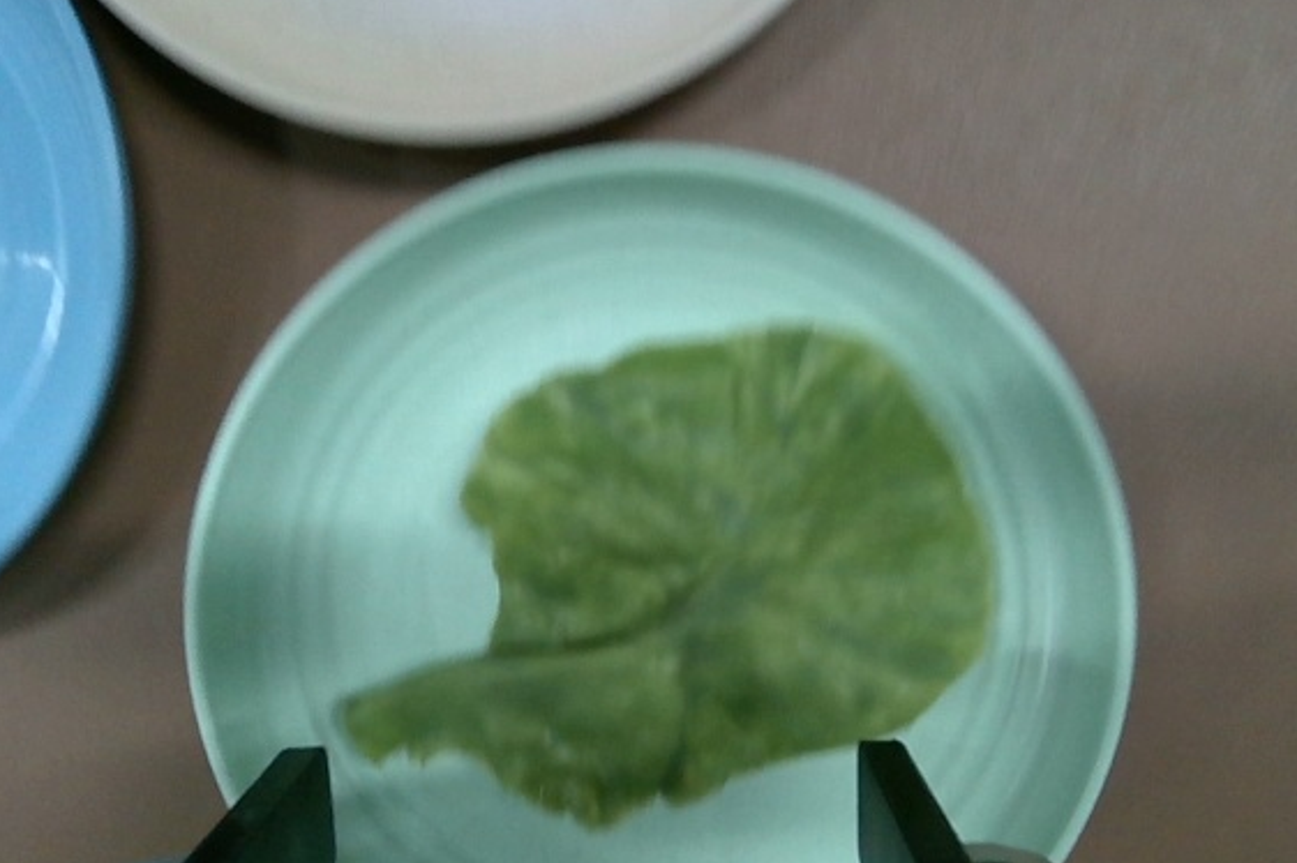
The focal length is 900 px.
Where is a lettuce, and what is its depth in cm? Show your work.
Position in the image: (721, 566)
Edges: (577, 372), (720, 786)
Size in pixels = sqrt((720 - 577)**2 + (786 - 372)**2) = 438 px
Actual size ~ 9.8 cm
Distance from the camera = focal length * actual size / size in pixels = 900 * 9.8 / 438 = 20.1 cm
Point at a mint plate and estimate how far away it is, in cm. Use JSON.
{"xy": [282, 474], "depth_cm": 18.6}
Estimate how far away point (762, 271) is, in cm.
18.7
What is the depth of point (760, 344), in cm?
19.0
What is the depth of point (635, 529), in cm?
19.5
